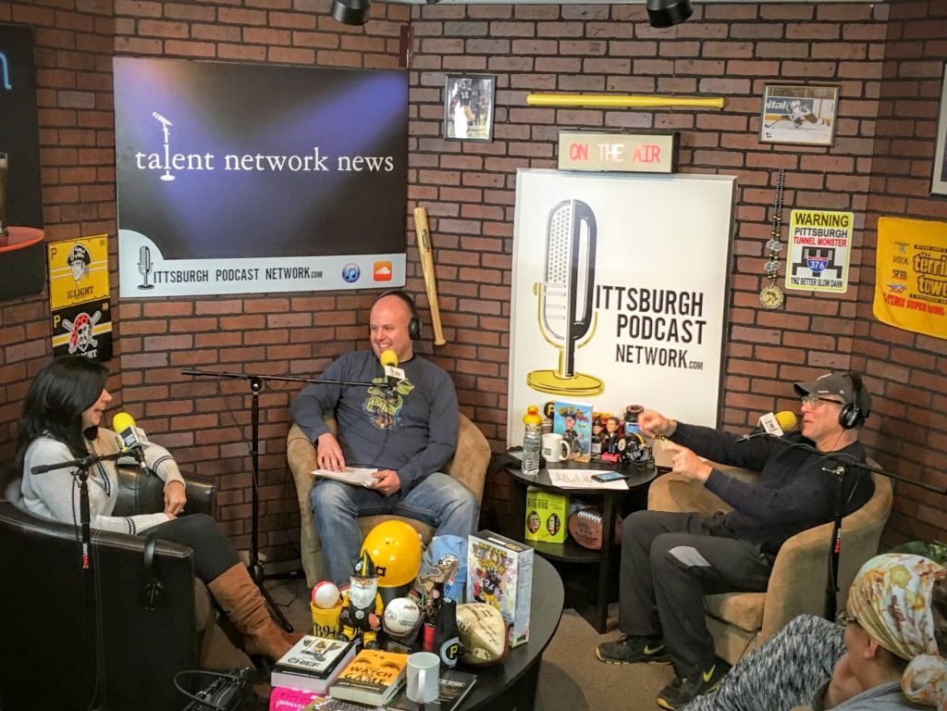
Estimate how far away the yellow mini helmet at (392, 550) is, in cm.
315.0
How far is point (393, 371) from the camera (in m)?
4.342
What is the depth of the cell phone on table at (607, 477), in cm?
434.8
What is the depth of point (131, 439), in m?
3.400
